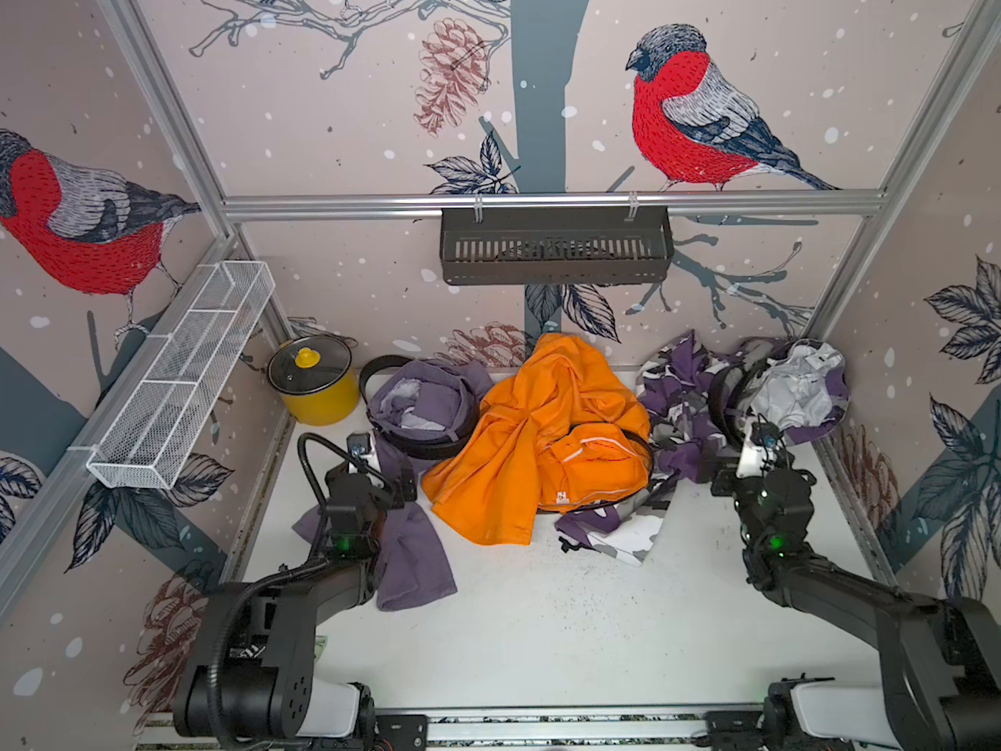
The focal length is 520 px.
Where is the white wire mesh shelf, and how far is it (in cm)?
(175, 379), 79.1 cm
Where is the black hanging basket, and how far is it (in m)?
(499, 246), 1.082 m
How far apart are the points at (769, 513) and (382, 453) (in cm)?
69.9
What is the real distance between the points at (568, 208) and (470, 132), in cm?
21.2
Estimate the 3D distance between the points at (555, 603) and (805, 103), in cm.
92.1
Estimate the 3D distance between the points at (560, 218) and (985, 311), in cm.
65.2
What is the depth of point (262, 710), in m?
0.43
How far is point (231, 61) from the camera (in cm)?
78.6
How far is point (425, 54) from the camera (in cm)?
79.8
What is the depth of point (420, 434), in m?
1.01
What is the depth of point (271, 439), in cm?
117.2
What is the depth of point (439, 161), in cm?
92.0
